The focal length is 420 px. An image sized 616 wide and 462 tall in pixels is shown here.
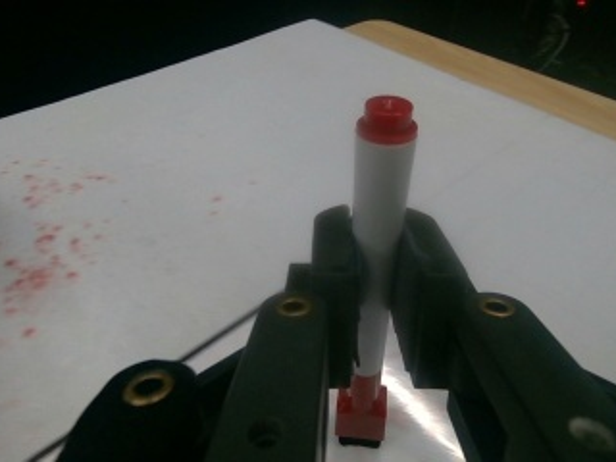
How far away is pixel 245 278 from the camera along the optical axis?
0.668 ft

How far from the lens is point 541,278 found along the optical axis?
0.191 metres

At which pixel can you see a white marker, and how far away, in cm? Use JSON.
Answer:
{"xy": [380, 206], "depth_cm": 8.3}

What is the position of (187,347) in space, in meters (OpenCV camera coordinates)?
(-0.050, 0.049, 0.178)

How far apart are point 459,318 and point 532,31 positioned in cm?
171.6

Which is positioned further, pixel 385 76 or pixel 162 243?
pixel 385 76

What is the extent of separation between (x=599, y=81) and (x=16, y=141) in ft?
5.965

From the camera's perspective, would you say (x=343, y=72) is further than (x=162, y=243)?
Yes

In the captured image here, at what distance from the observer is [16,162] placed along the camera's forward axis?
285 millimetres

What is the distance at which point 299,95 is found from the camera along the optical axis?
33.1 centimetres

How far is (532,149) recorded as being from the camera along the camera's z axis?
264 mm

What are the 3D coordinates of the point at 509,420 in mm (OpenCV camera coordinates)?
(27, 25, 53)

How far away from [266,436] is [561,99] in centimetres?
39.3

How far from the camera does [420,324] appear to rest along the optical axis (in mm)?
77

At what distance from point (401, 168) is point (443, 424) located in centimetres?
10.9

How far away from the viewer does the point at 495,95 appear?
317 mm

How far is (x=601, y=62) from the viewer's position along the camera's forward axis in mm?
1457
